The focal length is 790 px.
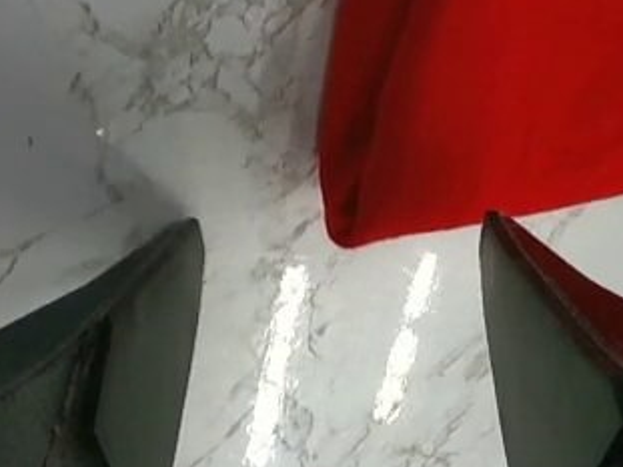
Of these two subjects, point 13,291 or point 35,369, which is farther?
point 13,291

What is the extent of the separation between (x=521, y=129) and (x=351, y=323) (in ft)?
0.216

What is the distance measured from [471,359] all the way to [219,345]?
0.091m

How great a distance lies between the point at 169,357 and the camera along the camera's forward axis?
12.4 cm

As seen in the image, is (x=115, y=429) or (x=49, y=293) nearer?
(x=115, y=429)

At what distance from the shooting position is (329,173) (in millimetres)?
155

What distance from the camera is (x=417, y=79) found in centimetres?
13.9

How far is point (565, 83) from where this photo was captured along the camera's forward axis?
0.162 meters

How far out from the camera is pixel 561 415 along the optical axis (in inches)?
3.73

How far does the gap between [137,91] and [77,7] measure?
18 millimetres

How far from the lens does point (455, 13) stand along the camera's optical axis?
134mm

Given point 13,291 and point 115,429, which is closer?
point 115,429

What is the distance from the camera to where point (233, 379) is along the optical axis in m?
0.185

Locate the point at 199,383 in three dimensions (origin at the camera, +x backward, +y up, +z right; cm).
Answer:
(-17.9, -3.3, -2.5)

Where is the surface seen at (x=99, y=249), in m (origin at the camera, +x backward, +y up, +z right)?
(-0.145, -0.003, -0.038)

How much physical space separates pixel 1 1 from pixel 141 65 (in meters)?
0.025

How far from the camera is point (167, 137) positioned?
13.9 centimetres
